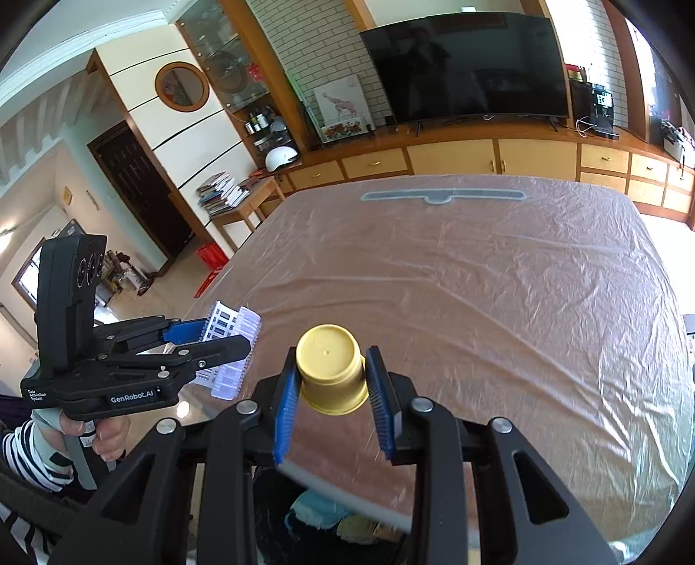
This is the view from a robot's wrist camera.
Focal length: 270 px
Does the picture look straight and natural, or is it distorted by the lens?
It has a strong wide-angle distortion, with straight lines bending and dark curved corners.

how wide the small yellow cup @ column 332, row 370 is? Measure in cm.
2.6

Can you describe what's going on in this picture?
A black gripper holds a yellow cup over a large covered table in a home, while a hand at the left holds a second gripper with a whitish, grid-patterned object in its jaws.

